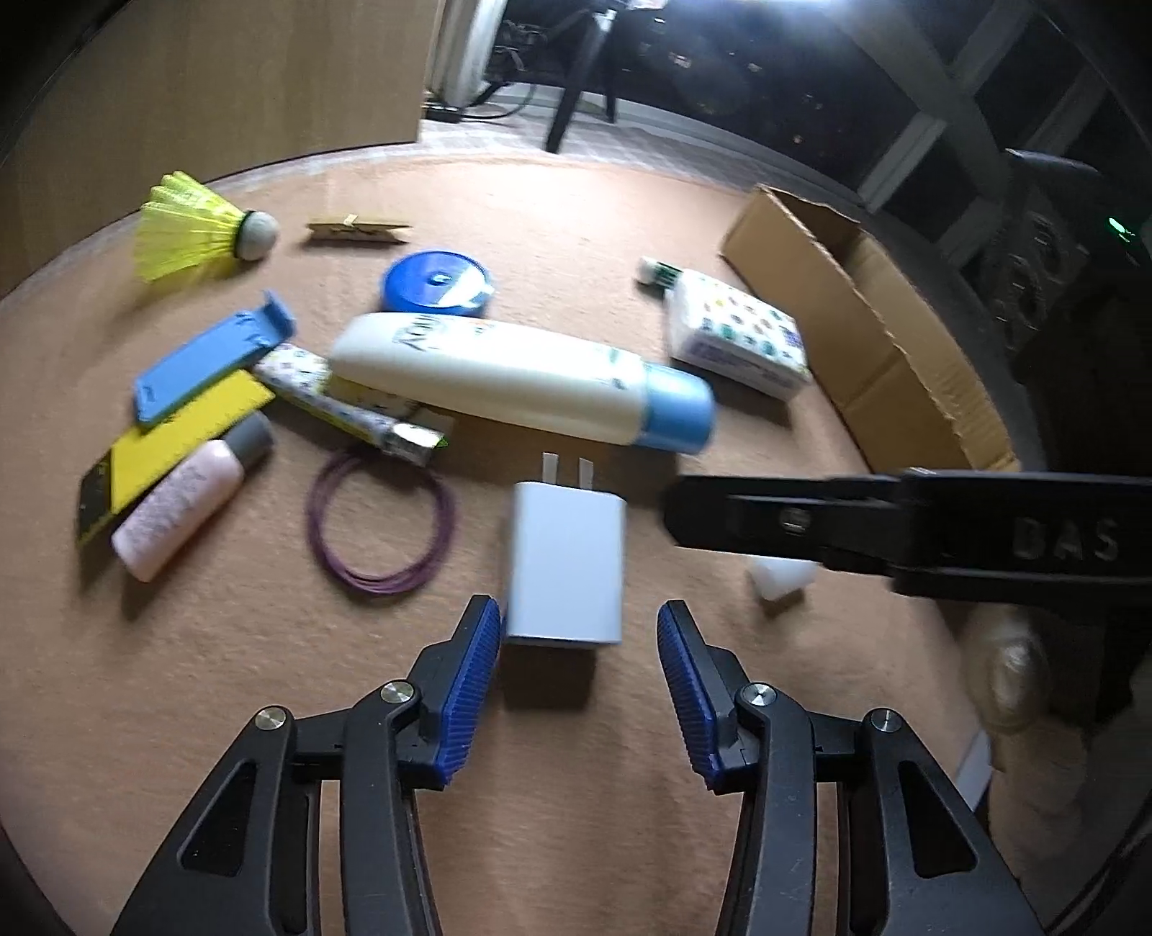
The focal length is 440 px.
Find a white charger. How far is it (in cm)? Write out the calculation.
Position in the image: (566, 579)
Endpoints: (511, 547), (623, 553)
Apparent span = sqrt((623 - 511)^2 + (553 - 547)^2) = 112 px
Real span ≈ 3.4 cm
Depth = focal length * real span / apparent span = 440 * 3.4 / 112 = 13.4 cm
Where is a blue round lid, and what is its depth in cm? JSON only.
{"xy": [430, 281], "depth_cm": 17.0}
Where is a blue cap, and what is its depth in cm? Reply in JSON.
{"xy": [682, 407], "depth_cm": 15.9}
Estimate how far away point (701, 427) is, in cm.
16.1
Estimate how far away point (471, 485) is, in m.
0.152
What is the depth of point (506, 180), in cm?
25.1
